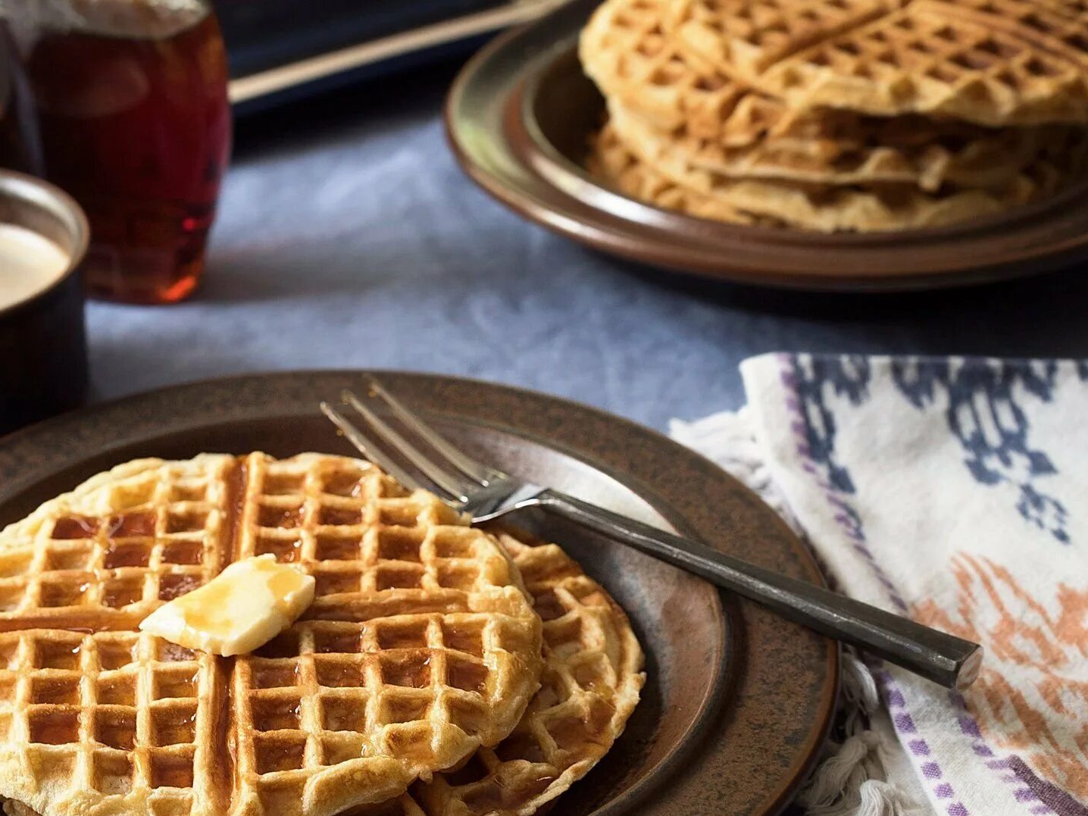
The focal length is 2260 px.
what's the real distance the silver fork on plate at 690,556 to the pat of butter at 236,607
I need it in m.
0.121 metres.
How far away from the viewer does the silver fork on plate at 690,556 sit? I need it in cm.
59.8 centimetres.
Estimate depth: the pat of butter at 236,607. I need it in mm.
582 millimetres.
